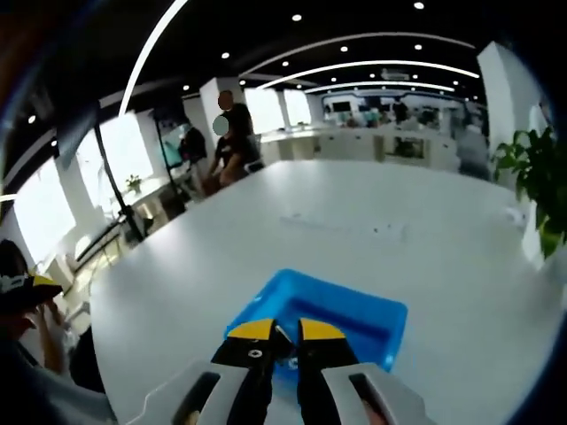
The spot at (129,266) is at a depth of 42.2 centimeters.
Measured point to point, the spot at (178,92) and the spot at (362,186) are 401.3 centimeters apart.
The depth of the spot at (424,284) is 22.2 centimeters.
Looking at the spot at (439,290) and the spot at (362,186), what sits nearer the lens is the spot at (439,290).
